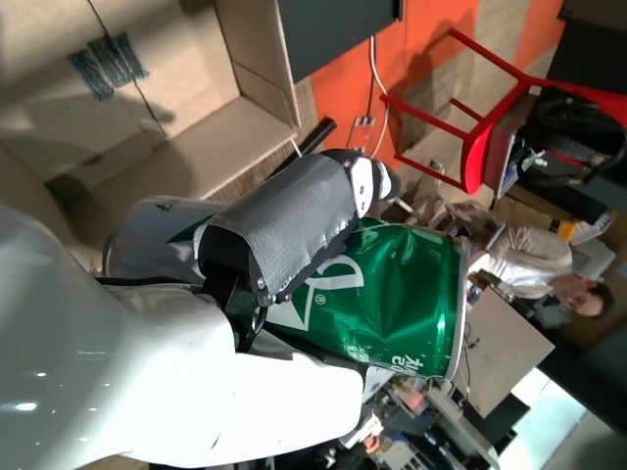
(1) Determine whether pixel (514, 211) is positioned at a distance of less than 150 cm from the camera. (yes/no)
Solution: no
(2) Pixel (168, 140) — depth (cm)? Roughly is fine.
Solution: 38 cm
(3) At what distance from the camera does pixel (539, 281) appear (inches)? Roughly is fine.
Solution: 85 in
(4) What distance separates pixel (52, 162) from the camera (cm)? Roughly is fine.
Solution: 32 cm
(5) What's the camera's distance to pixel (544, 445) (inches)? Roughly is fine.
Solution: 178 in
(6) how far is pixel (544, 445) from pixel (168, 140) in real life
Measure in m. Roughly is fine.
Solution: 5.66 m
